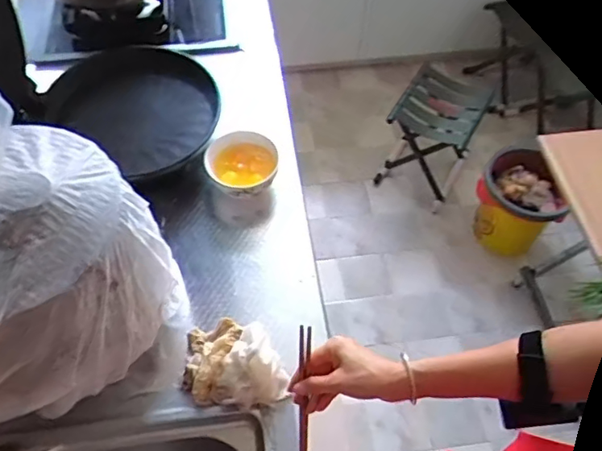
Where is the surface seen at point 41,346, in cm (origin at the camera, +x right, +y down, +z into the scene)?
(-30.2, 14.1, 64.6)

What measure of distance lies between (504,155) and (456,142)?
6.08 inches

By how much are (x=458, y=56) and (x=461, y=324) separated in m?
1.131

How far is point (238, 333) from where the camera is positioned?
0.858 m

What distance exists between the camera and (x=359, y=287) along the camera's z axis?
1.836m

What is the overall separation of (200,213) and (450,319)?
1.047 m

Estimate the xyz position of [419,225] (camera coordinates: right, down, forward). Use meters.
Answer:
(0.414, -0.001, 1.941)

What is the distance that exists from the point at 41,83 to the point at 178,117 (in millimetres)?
354

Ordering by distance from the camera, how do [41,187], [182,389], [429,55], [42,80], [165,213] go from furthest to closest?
[429,55], [42,80], [165,213], [182,389], [41,187]

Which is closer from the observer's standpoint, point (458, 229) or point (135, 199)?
point (135, 199)

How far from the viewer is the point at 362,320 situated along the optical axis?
1766 millimetres

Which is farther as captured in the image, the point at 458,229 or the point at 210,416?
the point at 458,229

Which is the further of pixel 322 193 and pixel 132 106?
pixel 322 193

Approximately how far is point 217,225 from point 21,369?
0.408 meters

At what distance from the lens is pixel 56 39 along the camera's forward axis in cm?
127.9

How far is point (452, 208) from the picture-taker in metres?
1.951

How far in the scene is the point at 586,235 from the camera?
5.536ft

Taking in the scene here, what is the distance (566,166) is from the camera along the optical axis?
57.92 inches

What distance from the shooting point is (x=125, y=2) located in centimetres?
119.8

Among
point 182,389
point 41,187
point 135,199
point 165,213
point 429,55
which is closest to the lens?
point 41,187

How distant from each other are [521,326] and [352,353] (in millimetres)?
1314

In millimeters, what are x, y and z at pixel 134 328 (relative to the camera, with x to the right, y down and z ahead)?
(-228, 142, 760)

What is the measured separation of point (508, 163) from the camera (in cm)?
174.7
